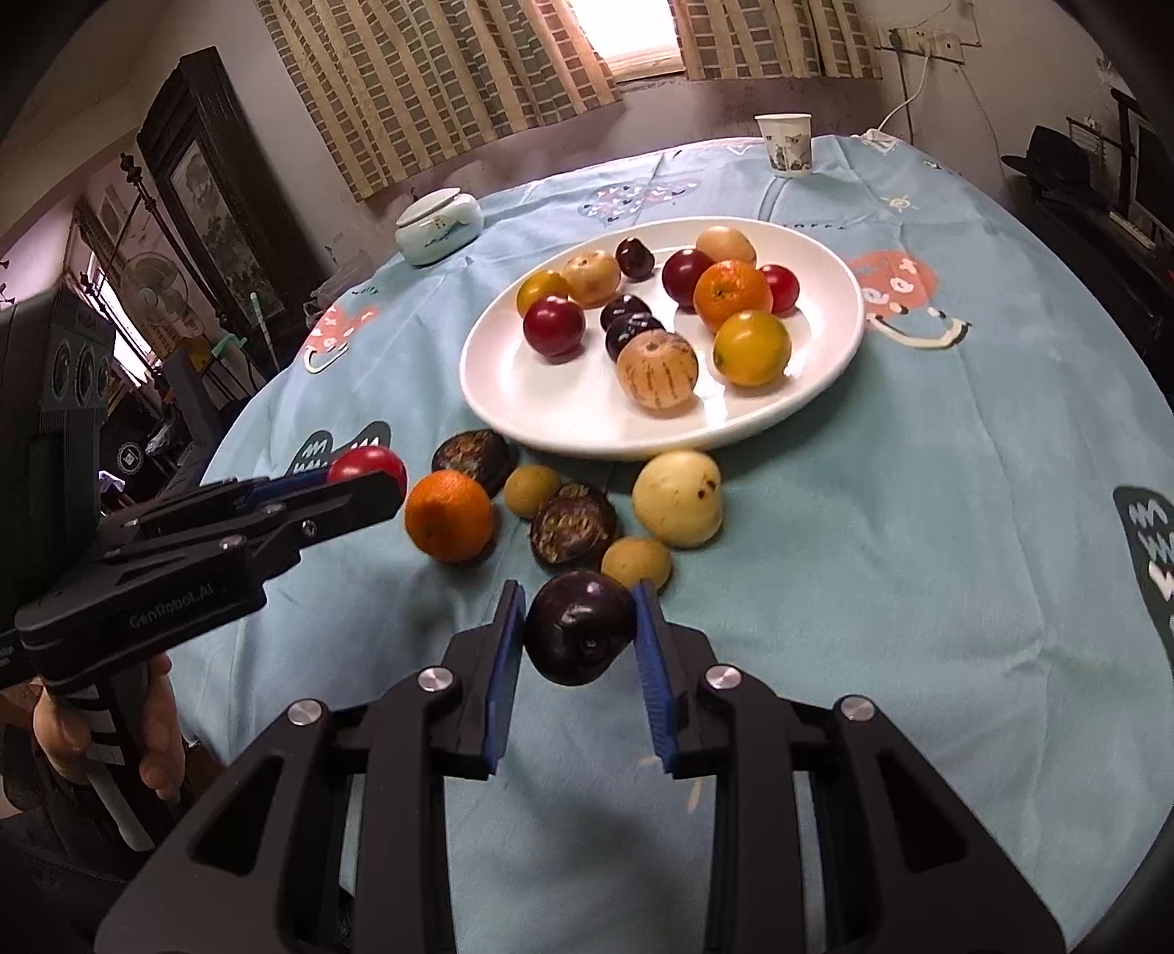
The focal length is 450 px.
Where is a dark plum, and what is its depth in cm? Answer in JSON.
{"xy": [578, 637], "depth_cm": 10.5}
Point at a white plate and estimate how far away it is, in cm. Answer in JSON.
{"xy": [558, 412], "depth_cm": 25.8}
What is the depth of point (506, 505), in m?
0.221
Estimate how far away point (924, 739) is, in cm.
10.1
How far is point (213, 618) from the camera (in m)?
0.078
